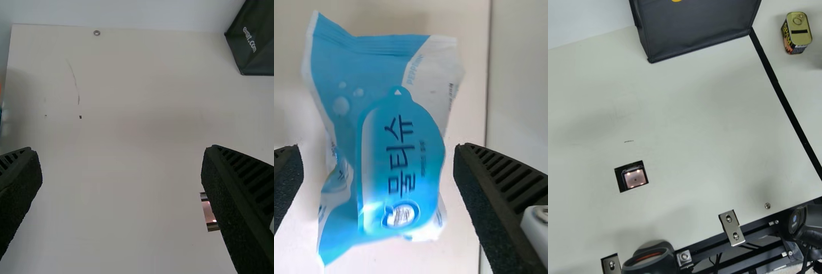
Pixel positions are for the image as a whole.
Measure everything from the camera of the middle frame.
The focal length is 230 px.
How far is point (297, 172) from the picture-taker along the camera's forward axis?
107mm

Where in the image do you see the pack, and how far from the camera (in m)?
(396, 140), 0.097 m

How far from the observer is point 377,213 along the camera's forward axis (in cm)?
9.9

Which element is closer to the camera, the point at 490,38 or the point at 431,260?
the point at 490,38

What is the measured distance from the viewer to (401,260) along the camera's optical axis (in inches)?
7.77

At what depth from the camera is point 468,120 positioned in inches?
7.55

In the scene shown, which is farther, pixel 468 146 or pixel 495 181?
pixel 468 146

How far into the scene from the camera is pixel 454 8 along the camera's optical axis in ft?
0.54

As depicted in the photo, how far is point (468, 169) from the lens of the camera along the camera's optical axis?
9.7 cm

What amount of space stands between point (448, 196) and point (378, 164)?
4.86 inches

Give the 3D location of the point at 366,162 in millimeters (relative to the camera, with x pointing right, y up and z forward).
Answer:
(-19, -11, 94)

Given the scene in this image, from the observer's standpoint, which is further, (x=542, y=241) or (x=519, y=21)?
(x=519, y=21)

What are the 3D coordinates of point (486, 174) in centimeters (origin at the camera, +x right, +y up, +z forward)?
(2.9, -1.5, 8.9)

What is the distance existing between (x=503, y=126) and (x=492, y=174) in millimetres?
112

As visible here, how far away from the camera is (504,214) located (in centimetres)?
7.0

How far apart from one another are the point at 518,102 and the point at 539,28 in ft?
0.17

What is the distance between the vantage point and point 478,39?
0.585ft
